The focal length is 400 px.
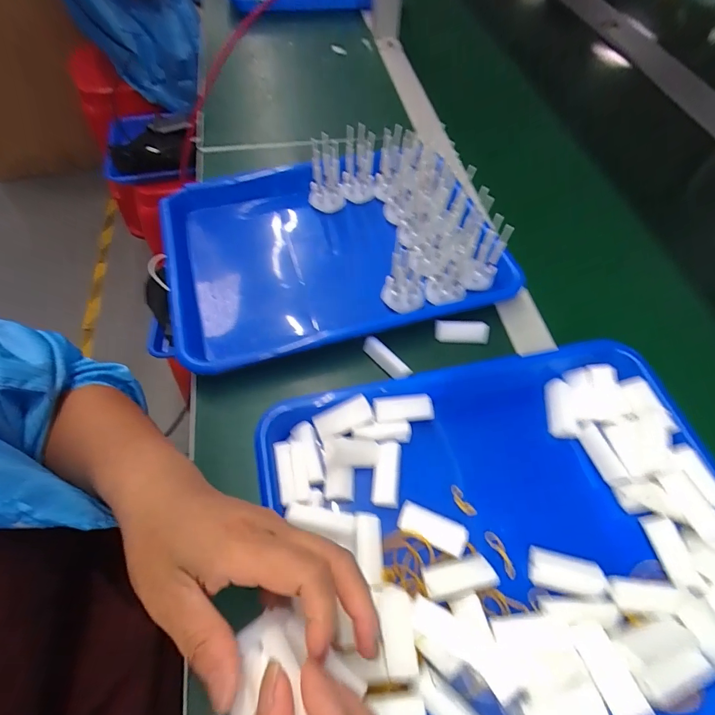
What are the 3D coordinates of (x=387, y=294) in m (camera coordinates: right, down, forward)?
(0.028, -0.061, 0.385)

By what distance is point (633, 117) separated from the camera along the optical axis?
0.963 metres

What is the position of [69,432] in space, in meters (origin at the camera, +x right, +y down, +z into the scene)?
(-0.192, 0.050, 0.267)

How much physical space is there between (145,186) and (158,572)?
2.885 ft

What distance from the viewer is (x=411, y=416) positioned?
32.3 centimetres

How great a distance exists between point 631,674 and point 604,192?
1227 mm

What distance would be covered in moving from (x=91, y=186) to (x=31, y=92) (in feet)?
0.887

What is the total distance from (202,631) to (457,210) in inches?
14.60

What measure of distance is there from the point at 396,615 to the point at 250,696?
98 mm

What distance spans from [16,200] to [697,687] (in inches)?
71.65

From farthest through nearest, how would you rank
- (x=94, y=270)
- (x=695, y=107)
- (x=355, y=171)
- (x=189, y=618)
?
(x=94, y=270) → (x=695, y=107) → (x=355, y=171) → (x=189, y=618)

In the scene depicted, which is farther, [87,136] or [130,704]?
[87,136]

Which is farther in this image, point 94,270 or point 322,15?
point 94,270

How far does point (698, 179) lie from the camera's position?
1.068m

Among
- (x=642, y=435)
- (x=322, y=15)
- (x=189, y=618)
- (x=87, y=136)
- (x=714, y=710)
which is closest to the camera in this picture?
(x=189, y=618)

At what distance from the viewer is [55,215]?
1.294 metres

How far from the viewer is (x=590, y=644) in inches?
9.53

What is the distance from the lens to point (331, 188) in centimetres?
43.6

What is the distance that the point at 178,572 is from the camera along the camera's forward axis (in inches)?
7.28

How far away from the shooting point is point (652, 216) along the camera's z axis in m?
1.164

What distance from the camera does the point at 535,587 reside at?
0.276m

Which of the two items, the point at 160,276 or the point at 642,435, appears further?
the point at 160,276

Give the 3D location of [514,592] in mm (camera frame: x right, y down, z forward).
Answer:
(108, 162, 277)
